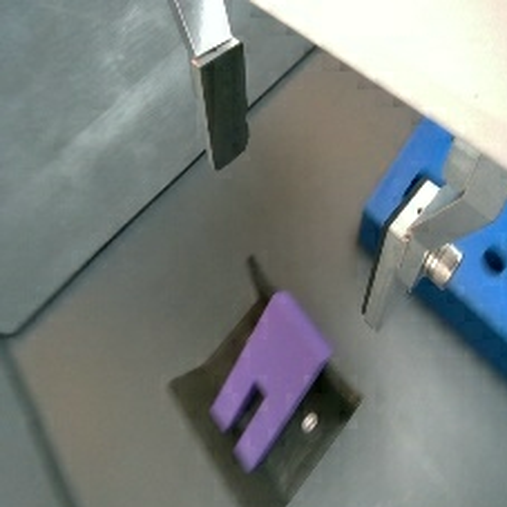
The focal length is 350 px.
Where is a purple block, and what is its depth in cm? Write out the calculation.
Pixel: (284, 354)
Edge pixels: (237, 362), (297, 401)
Span in the image = sqrt((297 - 237)^2 + (401 - 362)^2) = 72 px
Actual span ≈ 5.5 cm
Depth = focal length * actual span / span in the image = 350 * 5.5 / 72 = 26.7 cm
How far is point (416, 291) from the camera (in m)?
0.33
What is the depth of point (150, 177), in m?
0.38
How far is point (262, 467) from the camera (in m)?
0.29
